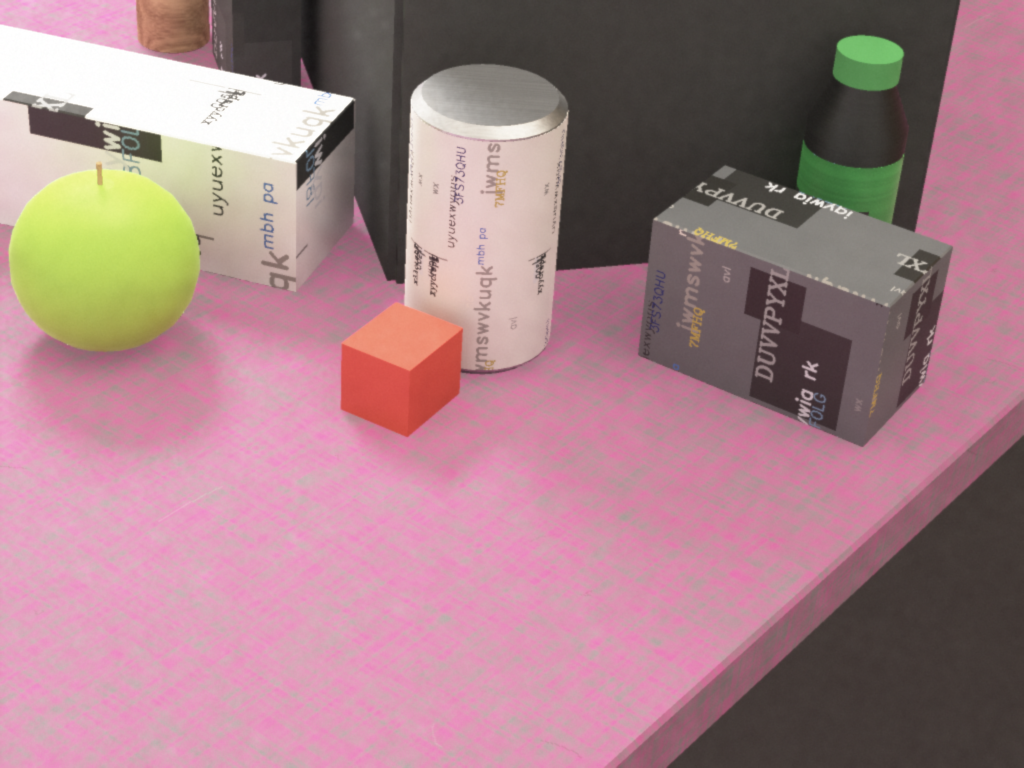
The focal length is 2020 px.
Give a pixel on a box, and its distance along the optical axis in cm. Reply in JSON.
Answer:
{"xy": [792, 302], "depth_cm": 84.9}

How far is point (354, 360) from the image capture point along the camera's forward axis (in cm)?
84.5

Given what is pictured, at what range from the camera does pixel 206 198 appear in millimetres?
926

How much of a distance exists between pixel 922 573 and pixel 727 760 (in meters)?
0.35

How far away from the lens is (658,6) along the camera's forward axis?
2.960ft

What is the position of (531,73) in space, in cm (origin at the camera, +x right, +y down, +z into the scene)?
(0.8, -13.3, 86.6)

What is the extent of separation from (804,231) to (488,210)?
138 millimetres

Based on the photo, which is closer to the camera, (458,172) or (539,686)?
(539,686)

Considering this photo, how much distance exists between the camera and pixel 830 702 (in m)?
1.85

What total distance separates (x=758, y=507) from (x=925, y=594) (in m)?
1.22

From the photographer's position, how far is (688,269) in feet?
2.86

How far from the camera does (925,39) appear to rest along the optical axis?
3.108 feet

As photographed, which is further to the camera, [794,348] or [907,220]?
[907,220]

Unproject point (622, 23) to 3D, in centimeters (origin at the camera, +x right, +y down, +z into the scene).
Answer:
(4.9, -16.1, 90.2)

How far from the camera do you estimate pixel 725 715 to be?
72.14 inches

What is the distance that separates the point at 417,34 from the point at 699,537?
0.833 ft

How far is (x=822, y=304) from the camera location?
2.758ft

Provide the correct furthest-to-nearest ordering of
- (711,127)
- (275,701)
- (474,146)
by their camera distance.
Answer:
(711,127) > (474,146) > (275,701)
